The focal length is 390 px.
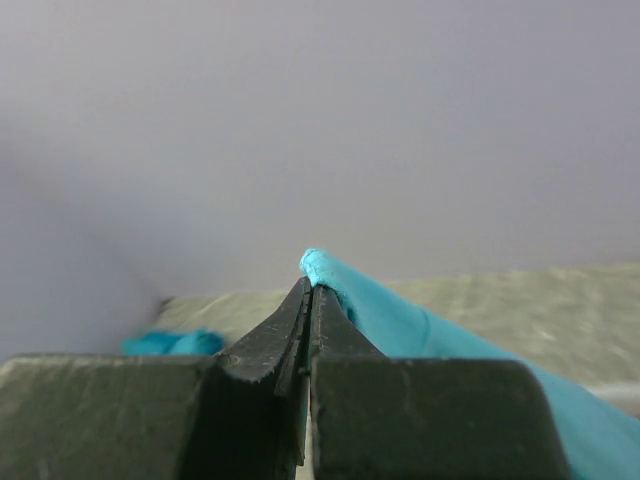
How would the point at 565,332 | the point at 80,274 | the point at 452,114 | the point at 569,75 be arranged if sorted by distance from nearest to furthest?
1. the point at 569,75
2. the point at 452,114
3. the point at 565,332
4. the point at 80,274

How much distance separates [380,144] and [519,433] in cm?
59.8

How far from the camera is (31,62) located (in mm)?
616

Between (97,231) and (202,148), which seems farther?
(97,231)

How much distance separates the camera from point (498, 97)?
514mm

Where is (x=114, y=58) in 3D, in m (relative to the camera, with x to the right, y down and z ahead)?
(-0.319, -0.268, 0.581)

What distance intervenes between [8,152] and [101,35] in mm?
405

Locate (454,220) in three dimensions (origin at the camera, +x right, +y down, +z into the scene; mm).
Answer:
(222, -31, 689)

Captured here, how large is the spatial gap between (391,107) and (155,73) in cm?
35.6

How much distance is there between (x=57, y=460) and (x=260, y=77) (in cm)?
58.7

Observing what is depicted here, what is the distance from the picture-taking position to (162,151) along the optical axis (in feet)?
2.30

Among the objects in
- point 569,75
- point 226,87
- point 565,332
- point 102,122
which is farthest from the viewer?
point 102,122

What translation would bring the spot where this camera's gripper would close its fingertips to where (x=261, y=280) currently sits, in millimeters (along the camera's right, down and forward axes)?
(-155, 84, 798)

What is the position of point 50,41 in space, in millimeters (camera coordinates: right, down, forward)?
(-415, -294, 582)

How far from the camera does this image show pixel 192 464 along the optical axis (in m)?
0.03

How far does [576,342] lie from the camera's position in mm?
615

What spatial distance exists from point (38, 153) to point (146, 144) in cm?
26.0

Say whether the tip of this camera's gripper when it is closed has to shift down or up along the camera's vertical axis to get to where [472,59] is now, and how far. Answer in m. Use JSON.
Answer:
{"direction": "up", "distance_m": 0.240}

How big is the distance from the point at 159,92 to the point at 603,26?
1.959 feet

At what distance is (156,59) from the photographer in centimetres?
56.9

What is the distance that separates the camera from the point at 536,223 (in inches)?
25.88

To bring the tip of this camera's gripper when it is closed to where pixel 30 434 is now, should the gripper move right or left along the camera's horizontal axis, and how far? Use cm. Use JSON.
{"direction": "left", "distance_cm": 1.8}

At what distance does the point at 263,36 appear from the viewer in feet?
1.68

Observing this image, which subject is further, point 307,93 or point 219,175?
point 219,175

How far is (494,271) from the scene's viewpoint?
2.490 feet

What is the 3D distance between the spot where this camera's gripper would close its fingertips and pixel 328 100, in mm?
467

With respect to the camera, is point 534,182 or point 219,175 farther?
point 219,175
